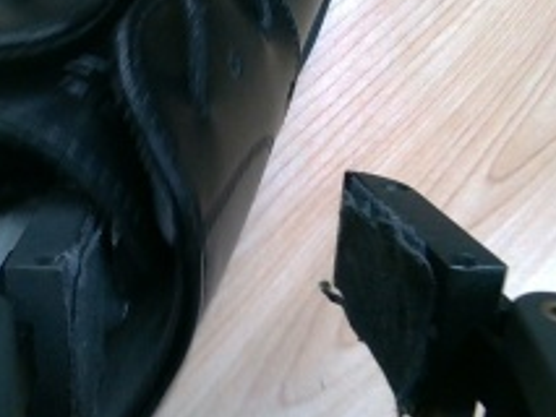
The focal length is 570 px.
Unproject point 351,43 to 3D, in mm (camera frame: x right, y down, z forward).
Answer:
(27, -63, 226)

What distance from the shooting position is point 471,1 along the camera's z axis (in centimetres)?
25.1

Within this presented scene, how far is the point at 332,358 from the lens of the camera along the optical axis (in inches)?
7.64

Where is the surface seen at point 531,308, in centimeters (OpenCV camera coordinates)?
(3.1, 1.2, 7.7)

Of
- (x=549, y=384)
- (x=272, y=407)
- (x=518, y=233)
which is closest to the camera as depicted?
(x=549, y=384)

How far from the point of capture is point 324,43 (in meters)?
0.22

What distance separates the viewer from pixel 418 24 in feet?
0.78

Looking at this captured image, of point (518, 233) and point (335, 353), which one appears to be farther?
point (518, 233)

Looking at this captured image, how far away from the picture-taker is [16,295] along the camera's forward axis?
0.224 ft

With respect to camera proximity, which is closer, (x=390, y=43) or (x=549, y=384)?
(x=549, y=384)

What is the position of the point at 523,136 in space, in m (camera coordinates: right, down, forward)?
(0.094, -0.028, 0.243)

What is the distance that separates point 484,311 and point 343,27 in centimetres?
16.8

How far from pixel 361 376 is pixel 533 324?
0.13 meters

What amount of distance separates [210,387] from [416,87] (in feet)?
0.45

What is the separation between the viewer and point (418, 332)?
3.30 inches

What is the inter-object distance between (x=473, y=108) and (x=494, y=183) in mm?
31

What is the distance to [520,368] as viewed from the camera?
0.07 m

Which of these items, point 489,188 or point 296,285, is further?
point 489,188

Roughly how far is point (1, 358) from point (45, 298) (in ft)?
0.04

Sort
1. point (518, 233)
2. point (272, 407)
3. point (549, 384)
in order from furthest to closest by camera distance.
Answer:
point (518, 233)
point (272, 407)
point (549, 384)

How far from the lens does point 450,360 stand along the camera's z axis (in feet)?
0.27

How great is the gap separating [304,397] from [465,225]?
8.9cm

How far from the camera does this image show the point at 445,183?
0.23 metres
